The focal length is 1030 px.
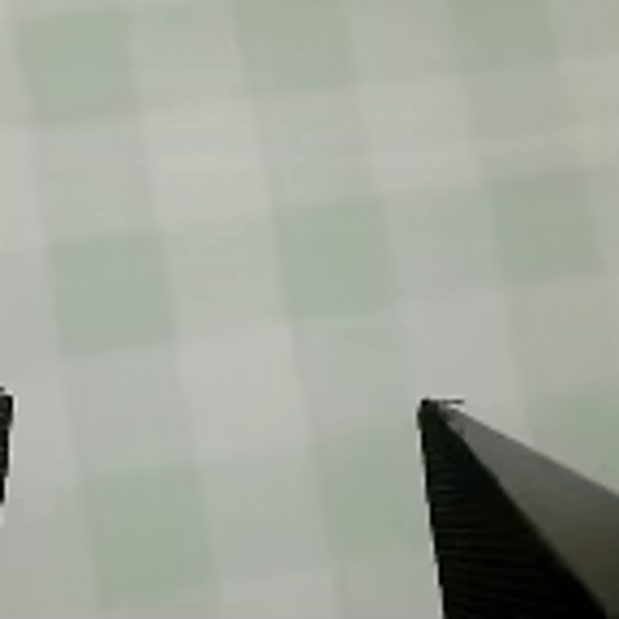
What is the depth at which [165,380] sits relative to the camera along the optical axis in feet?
1.12

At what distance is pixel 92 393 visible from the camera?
1.106 feet

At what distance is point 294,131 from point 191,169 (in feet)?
0.13

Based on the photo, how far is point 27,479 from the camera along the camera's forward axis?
0.33 metres

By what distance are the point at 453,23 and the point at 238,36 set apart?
81 mm

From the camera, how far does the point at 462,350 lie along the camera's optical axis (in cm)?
36.6

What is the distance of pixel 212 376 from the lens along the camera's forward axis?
1.136ft

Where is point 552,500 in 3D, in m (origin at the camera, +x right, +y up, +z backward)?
(0.022, -0.017, -0.097)

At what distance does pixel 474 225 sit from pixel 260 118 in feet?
0.28

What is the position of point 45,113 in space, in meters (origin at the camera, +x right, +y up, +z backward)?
(-0.091, 0.067, -0.348)

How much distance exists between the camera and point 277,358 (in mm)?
352

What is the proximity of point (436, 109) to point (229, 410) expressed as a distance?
0.13 m

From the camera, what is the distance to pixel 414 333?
1.193ft

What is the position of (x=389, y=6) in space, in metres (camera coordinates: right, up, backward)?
(0.029, 0.112, -0.380)

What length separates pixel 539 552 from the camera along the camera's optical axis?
0.09m

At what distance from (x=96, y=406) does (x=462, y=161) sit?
15.7 centimetres

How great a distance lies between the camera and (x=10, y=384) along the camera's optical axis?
332 millimetres

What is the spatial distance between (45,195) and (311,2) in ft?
0.40
